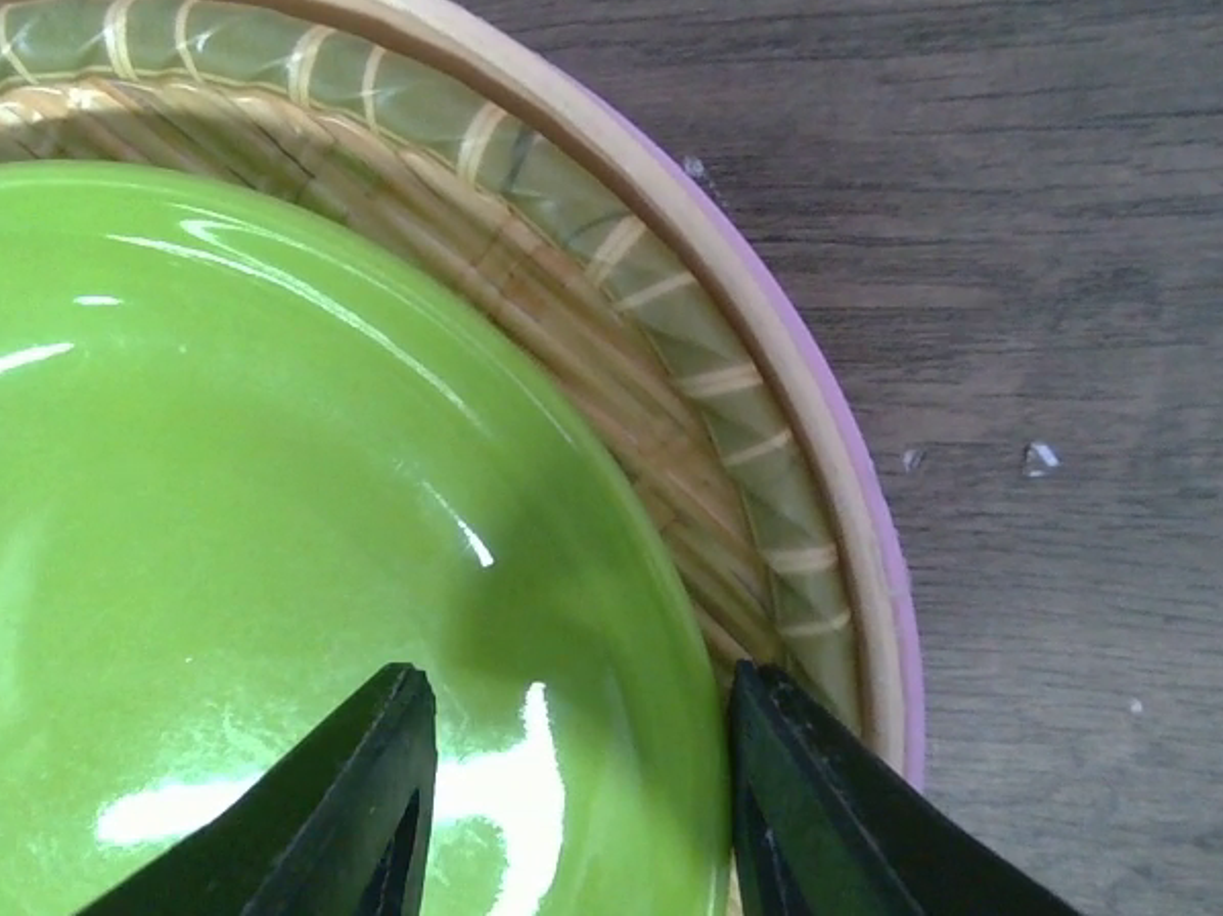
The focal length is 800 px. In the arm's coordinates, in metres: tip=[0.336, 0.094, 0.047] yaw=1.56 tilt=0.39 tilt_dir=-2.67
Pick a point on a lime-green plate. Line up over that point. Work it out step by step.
Lime-green plate: at (238, 471)
Where the gripper would land: (584, 706)
Offset right in the image ≈ -0.048 m
Offset up in the image ≈ 0.026 m
Image right, in the arm's axes = (cos(yaw), sin(yaw)) = (cos(1.56), sin(1.56)) = (0.011, 1.000)
Image up, in the arm's axes = (-sin(yaw), cos(yaw)) = (-1.000, 0.011)
Move = offset right × image right + offset up × image up = -0.048 × (0.011, 1.000) + 0.026 × (-1.000, 0.011) = (-0.027, -0.048) m
Target = tip + move = (0.336, 0.094) + (-0.027, -0.048) = (0.309, 0.046) m
Length of the move = √((-0.027)² + (-0.048)²) = 0.055 m
Lined up before moving (within 0.02 m)? 0.055 ≥ 0.02, so no
